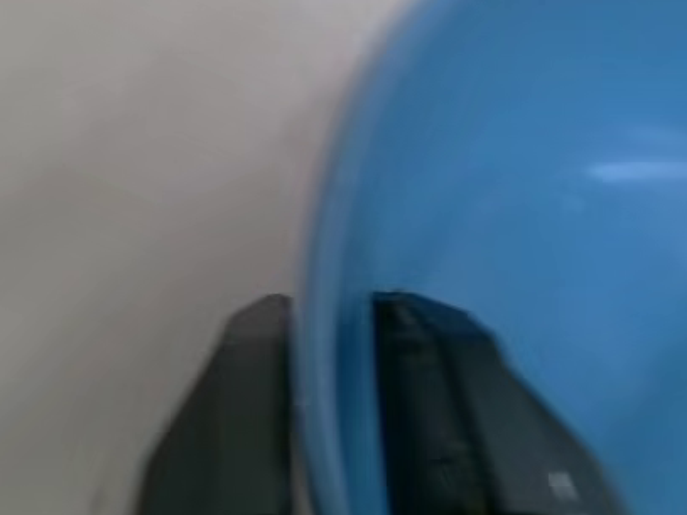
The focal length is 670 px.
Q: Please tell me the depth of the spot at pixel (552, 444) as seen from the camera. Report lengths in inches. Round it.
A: ~3 inches.
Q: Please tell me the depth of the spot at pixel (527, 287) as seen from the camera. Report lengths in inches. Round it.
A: ~5 inches.
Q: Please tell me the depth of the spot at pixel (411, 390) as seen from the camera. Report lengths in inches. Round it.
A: ~3 inches.
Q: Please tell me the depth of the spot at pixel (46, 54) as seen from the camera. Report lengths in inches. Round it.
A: ~5 inches.
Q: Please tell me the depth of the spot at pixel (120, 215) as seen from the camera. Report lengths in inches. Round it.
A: ~5 inches.
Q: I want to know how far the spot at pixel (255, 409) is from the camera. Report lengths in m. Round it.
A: ~0.07 meters.
